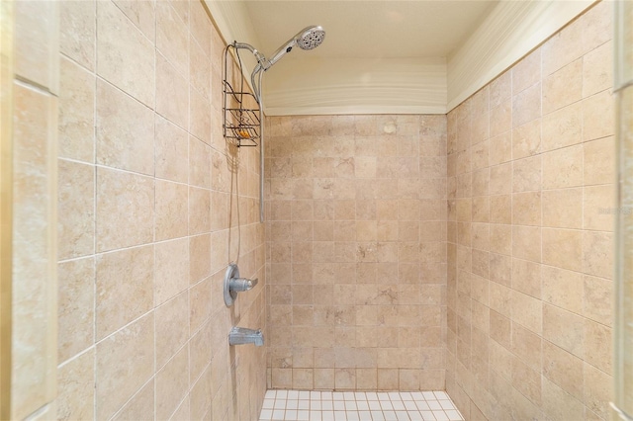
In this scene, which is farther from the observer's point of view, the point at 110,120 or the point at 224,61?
the point at 224,61

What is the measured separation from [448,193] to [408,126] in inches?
21.9

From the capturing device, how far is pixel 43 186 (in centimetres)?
27

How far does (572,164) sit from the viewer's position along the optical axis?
40.1 inches

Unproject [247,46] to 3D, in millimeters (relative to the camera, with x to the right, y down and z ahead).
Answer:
(-291, -694, 1171)

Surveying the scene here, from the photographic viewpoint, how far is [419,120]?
2014mm

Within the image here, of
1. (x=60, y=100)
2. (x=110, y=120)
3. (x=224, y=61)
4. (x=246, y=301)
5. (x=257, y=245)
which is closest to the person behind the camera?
(x=60, y=100)

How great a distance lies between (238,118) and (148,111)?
2.32ft

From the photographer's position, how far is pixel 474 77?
167cm

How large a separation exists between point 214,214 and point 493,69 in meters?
1.61

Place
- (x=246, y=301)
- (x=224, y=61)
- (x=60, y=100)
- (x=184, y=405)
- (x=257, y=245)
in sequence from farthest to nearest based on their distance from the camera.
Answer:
(x=257, y=245) → (x=246, y=301) → (x=224, y=61) → (x=184, y=405) → (x=60, y=100)

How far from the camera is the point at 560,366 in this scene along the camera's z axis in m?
1.05

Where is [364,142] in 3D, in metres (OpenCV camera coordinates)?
(0.35, -0.49, 2.01)

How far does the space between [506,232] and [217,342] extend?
4.63 ft

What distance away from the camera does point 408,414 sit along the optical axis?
5.78ft

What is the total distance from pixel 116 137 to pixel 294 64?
5.76 feet

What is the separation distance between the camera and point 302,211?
2.01 metres

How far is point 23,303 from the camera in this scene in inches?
9.7

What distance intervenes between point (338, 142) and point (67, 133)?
171 centimetres

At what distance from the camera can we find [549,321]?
1.10m

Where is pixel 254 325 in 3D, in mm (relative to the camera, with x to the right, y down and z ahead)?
(-366, 682, 1635)

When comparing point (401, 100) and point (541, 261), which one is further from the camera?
point (401, 100)

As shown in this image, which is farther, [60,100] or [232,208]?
[232,208]
